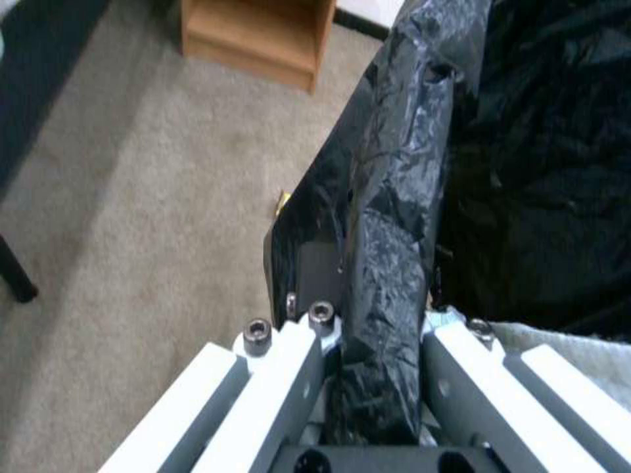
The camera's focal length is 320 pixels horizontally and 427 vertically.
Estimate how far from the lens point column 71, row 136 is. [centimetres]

67.5

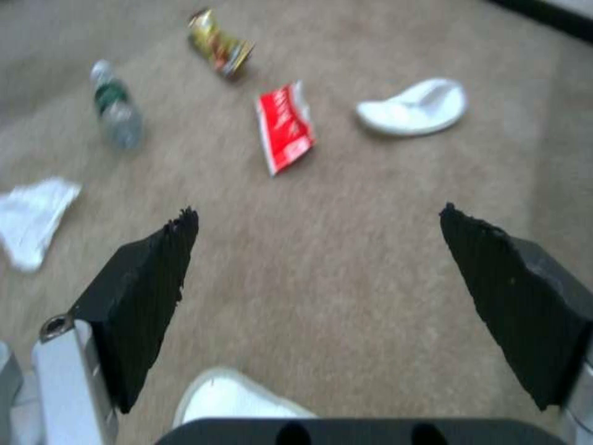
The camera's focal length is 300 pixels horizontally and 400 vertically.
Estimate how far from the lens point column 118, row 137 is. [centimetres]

47.8

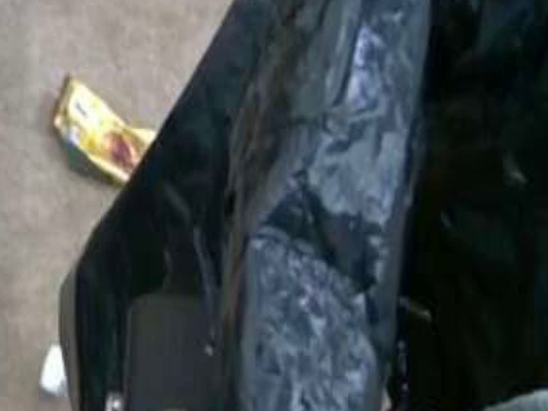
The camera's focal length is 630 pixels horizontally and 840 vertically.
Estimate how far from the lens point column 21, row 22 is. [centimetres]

73.9

